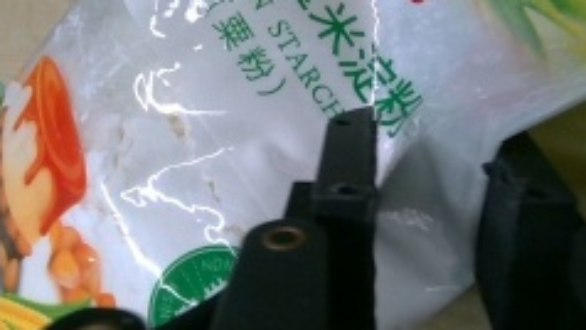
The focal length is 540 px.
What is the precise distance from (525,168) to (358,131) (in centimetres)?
2.6

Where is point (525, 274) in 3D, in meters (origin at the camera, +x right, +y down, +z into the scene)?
(0.031, 0.015, 0.070)

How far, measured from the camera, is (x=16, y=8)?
0.910 feet

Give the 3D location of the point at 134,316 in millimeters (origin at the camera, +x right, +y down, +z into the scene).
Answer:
(-17, 16, 63)

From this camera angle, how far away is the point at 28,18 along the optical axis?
267 mm

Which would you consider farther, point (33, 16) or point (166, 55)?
point (33, 16)

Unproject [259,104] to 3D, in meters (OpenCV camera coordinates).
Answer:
(-0.005, -0.010, 0.091)

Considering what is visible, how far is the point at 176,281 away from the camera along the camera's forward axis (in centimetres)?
8.5

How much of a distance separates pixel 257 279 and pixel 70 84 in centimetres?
8.0

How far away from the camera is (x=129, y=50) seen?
11.6 centimetres

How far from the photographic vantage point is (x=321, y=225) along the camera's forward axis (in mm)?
70

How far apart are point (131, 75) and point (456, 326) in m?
0.089

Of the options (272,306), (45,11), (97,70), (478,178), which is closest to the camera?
(272,306)

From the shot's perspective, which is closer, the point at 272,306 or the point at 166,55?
the point at 272,306

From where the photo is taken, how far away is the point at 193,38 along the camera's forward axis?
102 mm

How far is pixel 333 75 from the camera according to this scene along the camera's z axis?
91 millimetres

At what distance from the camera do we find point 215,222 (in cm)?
8.6

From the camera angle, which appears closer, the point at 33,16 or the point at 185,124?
the point at 185,124

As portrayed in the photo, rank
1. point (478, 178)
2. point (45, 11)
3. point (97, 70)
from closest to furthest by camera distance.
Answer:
point (478, 178), point (97, 70), point (45, 11)

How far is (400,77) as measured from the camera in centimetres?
8.8

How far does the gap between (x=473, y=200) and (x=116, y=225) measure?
68 millimetres

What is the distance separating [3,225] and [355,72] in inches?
3.38

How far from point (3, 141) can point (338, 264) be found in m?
0.095
